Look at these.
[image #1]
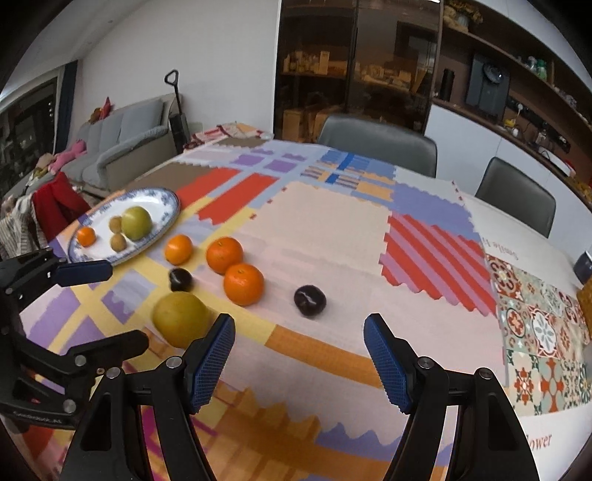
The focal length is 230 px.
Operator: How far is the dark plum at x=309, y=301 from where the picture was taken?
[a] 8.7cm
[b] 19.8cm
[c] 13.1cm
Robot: b
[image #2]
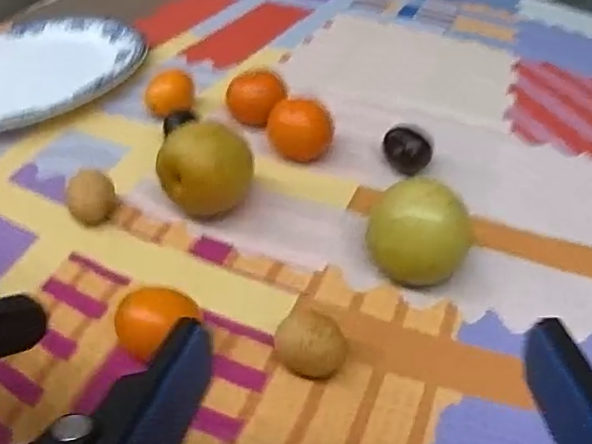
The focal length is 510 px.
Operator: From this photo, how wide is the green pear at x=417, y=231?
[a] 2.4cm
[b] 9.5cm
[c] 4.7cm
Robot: c
